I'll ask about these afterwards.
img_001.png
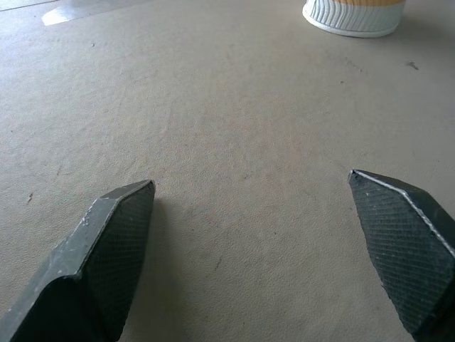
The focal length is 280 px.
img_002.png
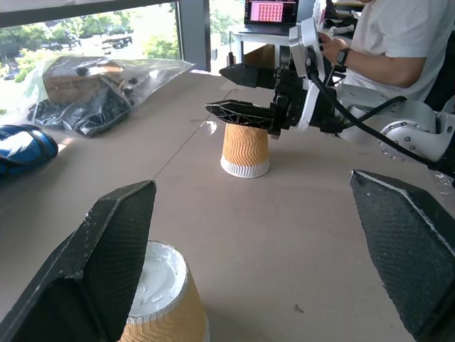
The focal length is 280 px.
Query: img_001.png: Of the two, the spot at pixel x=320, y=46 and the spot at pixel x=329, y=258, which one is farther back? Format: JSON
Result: {"estimate": "spot at pixel x=320, y=46"}
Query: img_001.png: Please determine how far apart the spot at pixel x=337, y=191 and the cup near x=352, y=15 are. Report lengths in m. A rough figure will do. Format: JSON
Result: {"estimate_m": 0.14}
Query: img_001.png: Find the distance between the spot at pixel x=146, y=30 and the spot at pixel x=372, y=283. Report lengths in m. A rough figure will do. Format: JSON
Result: {"estimate_m": 0.20}
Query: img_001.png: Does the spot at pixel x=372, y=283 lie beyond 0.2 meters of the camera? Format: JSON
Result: {"estimate": false}
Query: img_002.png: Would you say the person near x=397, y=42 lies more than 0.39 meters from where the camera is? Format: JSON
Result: {"estimate": true}
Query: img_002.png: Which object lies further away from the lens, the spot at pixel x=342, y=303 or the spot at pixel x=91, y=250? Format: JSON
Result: {"estimate": "spot at pixel x=342, y=303"}
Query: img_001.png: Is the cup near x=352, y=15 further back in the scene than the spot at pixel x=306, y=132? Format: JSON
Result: {"estimate": true}
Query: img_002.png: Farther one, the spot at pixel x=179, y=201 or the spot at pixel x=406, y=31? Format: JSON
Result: {"estimate": "spot at pixel x=406, y=31"}
